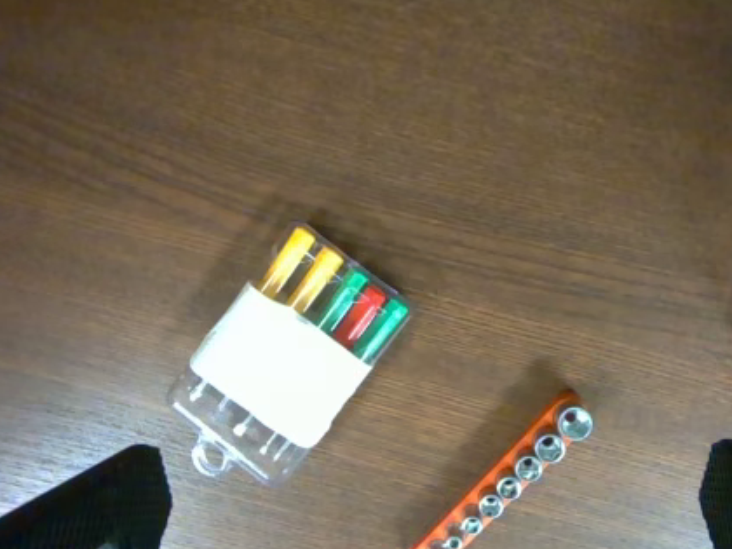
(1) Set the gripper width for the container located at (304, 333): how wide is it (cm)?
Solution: 6.8 cm.
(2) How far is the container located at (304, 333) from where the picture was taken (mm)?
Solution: 257 mm.
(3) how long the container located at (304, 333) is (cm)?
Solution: 13.2 cm.
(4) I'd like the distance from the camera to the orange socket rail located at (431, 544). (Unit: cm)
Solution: 27.5 cm.
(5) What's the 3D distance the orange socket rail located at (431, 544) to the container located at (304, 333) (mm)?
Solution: 121 mm.
